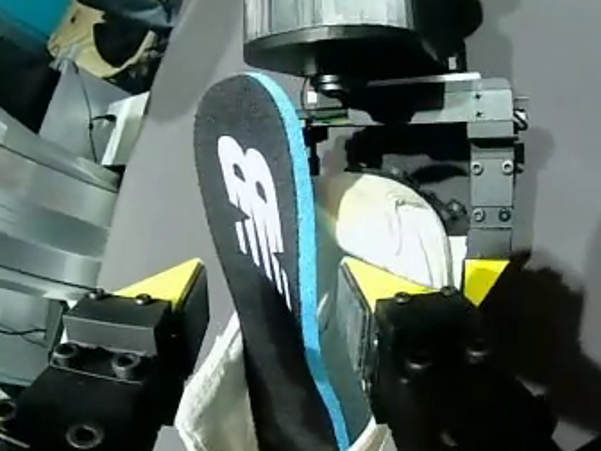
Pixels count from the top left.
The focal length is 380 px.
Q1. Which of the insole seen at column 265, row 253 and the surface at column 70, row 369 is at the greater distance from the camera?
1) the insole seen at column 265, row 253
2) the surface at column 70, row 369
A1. 1)

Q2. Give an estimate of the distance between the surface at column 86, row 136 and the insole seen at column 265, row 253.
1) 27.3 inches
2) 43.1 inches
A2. 2)

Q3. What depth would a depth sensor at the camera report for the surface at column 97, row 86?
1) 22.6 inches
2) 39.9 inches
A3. 2)

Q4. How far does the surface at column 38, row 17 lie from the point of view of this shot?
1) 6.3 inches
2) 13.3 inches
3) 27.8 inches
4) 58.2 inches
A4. 4)

